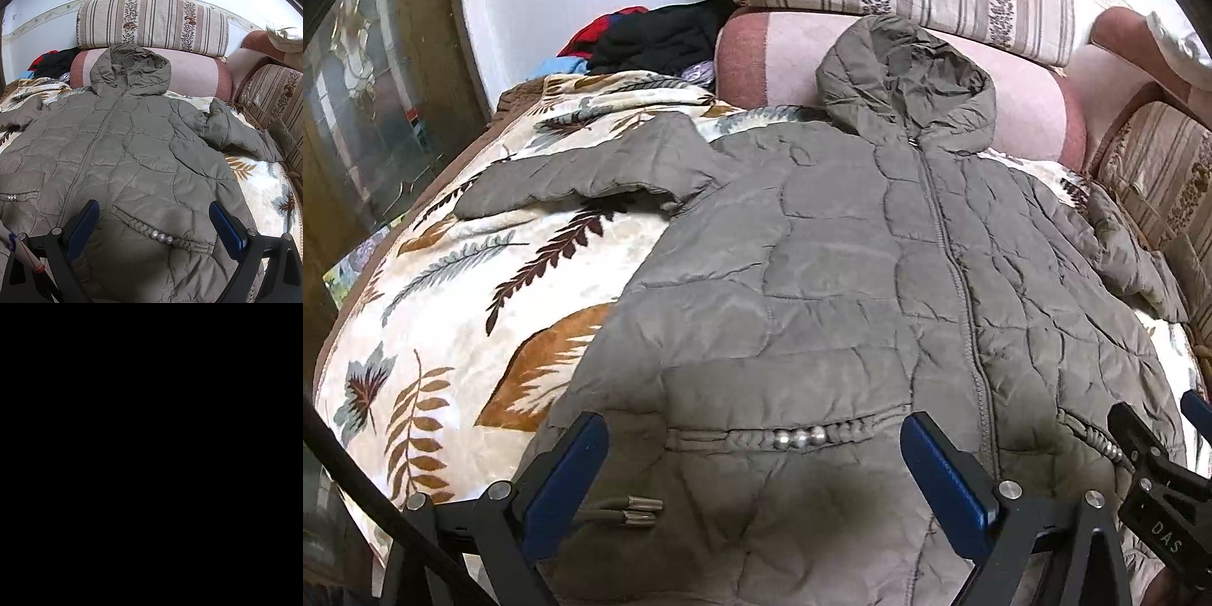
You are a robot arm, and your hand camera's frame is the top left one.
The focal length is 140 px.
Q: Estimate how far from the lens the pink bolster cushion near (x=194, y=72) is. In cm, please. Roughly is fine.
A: 56 centimetres
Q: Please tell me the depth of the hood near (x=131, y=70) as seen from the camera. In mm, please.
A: 495 millimetres
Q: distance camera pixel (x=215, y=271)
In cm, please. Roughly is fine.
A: 11 centimetres
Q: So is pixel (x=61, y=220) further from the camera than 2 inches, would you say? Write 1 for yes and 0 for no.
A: 1
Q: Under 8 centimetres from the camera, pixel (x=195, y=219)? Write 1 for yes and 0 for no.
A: 0
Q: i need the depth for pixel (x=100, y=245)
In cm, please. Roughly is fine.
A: 12 centimetres
